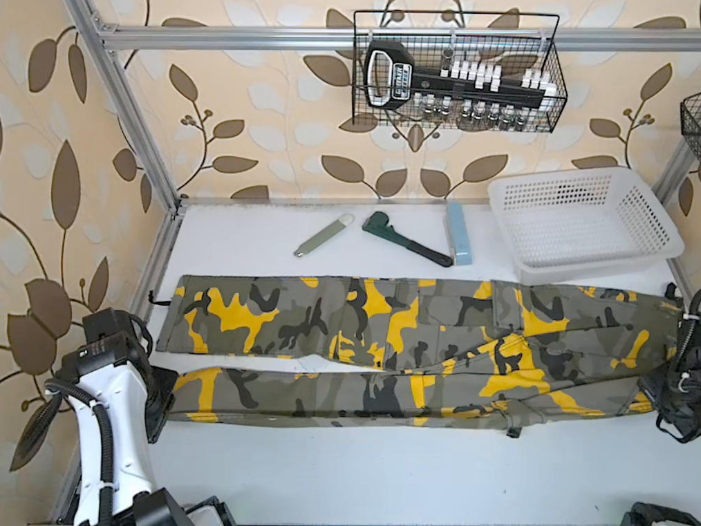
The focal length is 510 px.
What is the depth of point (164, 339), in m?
0.990
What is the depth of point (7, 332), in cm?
74.1
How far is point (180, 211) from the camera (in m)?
1.242
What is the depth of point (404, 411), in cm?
89.2
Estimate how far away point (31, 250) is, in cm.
79.4
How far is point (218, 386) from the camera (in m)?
0.907
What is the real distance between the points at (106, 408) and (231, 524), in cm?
29.6
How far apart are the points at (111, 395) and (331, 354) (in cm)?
49.8
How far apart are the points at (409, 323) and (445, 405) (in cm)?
18.4
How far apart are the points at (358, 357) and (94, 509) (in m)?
0.590
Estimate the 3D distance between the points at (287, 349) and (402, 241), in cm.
35.3
